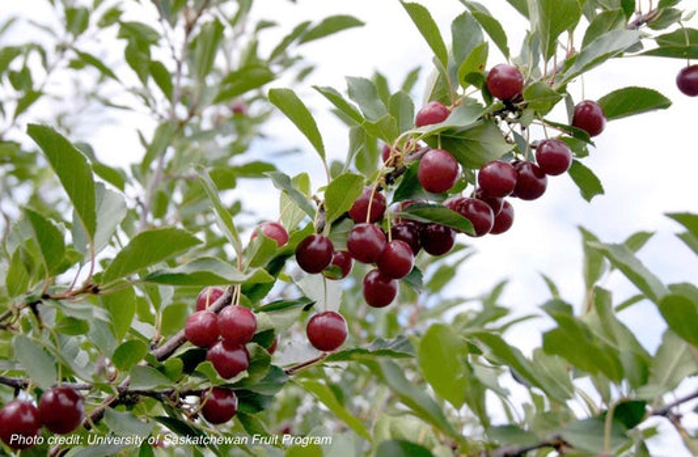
The physical width of the cherry at (62, 410) comes out to 0.7 in.
In camera coordinates, the green leaf at (70, 172) has a depth of 17.5 in.
The picture puts the cherry at (62, 410) at a depth of 17.7 in.
